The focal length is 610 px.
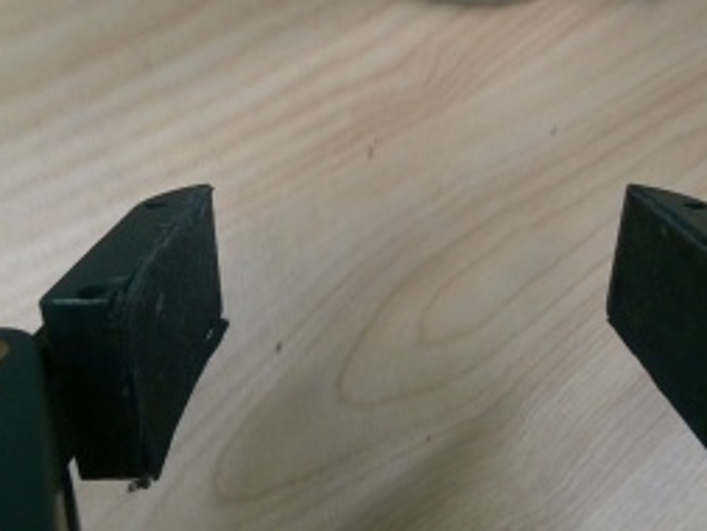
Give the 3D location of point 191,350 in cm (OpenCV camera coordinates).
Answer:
(-2.4, 1.3, 9.2)

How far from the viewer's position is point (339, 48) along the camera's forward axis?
0.17 metres

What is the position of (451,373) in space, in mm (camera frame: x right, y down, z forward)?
(21, 23, 131)

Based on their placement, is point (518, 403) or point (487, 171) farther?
point (487, 171)

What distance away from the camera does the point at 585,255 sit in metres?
0.14

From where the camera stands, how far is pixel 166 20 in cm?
17.1

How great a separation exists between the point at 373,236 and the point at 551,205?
0.05 m

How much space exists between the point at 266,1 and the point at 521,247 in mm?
103

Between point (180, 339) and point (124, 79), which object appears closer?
point (180, 339)

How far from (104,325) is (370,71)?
0.384 ft

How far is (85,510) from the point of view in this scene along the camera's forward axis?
0.12 m

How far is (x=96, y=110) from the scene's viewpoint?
0.16 meters

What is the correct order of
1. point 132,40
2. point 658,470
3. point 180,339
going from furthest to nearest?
point 132,40 > point 658,470 > point 180,339

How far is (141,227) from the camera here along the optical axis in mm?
87

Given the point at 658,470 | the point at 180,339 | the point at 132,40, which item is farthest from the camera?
the point at 132,40

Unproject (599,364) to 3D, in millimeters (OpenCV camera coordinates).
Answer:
(54, 22, 132)

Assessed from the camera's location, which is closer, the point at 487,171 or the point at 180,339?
the point at 180,339

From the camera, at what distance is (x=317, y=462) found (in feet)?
0.40

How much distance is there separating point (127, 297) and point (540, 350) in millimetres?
93

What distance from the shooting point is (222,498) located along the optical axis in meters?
0.12

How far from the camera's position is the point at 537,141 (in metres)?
0.16

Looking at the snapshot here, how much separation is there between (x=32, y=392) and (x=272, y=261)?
7.8cm
